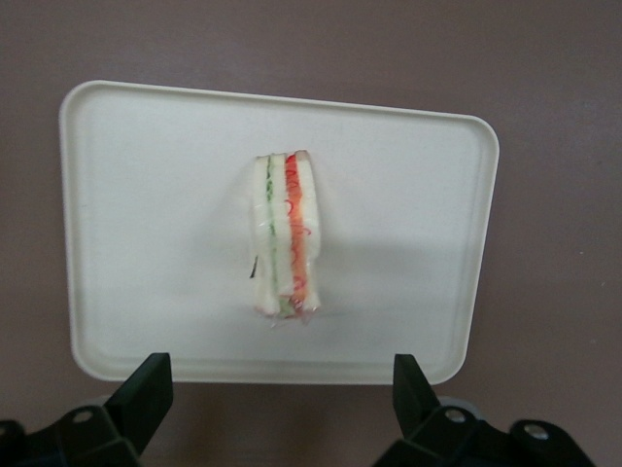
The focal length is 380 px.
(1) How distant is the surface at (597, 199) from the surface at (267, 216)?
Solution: Around 13.1 in.
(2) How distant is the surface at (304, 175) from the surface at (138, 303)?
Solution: Around 7.6 in.
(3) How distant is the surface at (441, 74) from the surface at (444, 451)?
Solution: Around 12.9 in.
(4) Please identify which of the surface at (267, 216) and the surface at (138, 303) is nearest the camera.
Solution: The surface at (267, 216).
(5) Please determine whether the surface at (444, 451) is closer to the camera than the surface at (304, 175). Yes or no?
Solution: Yes.
